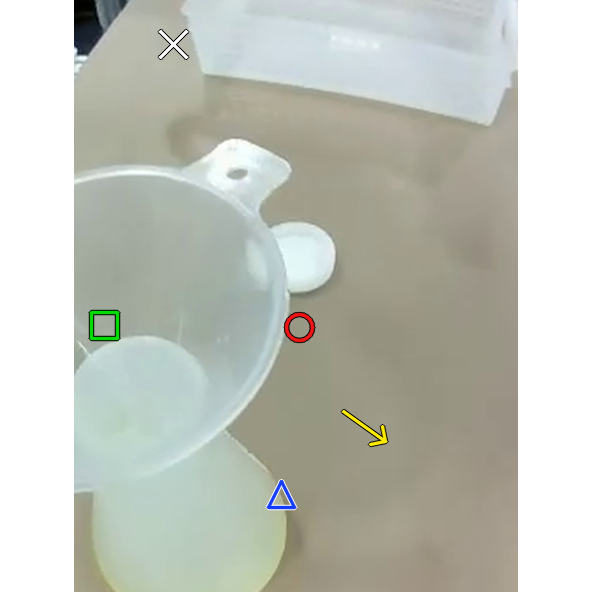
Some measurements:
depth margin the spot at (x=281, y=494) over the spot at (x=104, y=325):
15 centimeters
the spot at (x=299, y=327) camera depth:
41 centimeters
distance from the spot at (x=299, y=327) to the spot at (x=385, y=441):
9 centimeters
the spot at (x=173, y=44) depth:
61 centimeters
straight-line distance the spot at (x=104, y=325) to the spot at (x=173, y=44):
50 centimeters
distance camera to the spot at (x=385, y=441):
36 centimeters
